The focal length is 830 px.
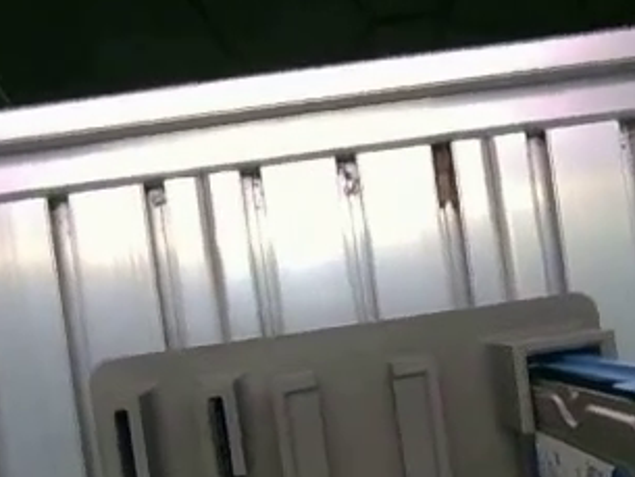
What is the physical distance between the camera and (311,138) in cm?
34.9

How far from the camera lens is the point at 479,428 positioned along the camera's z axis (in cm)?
32.8

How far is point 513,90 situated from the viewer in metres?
0.353

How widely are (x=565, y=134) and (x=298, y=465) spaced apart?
176 millimetres

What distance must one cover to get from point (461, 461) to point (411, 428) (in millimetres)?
26

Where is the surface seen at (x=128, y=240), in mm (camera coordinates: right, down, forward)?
(-78, 1, 343)

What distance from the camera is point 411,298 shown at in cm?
34.2

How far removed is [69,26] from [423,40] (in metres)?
0.492

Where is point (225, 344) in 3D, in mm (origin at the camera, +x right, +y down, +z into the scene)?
(-37, 43, 332)

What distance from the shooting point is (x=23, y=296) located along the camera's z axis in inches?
13.38

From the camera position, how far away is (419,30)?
118.8cm

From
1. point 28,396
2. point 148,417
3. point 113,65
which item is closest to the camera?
point 148,417

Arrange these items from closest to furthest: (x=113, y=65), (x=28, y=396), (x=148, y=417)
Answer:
(x=148, y=417) < (x=28, y=396) < (x=113, y=65)

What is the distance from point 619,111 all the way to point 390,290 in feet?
0.402

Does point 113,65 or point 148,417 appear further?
point 113,65

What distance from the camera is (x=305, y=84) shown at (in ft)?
1.147

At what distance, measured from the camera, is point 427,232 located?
0.345 m

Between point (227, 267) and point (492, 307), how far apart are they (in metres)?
0.109

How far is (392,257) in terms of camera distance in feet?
1.129

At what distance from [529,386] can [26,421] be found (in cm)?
20.2

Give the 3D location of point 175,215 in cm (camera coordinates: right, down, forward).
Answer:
(-5.8, -0.9, 34.4)

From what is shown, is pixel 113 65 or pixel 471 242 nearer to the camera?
pixel 471 242

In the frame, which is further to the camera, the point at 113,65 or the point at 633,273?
the point at 113,65
